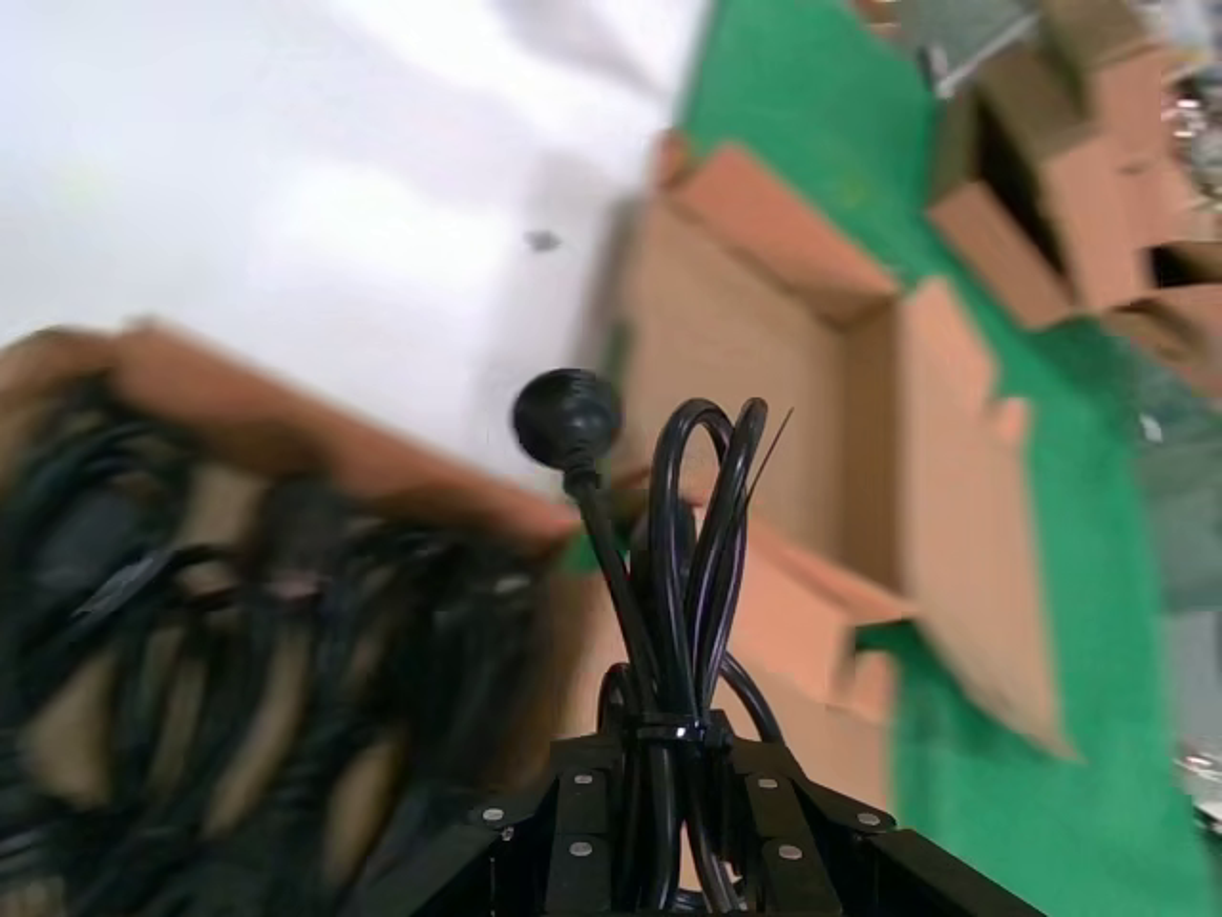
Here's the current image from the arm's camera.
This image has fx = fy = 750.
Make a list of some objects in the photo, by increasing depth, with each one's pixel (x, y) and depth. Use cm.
1. open cardboard box: [254, 428], 26.9 cm
2. open cardboard box: [892, 488], 45.9 cm
3. open cardboard box: [1028, 190], 69.6 cm
4. open cardboard box: [1179, 323], 71.5 cm

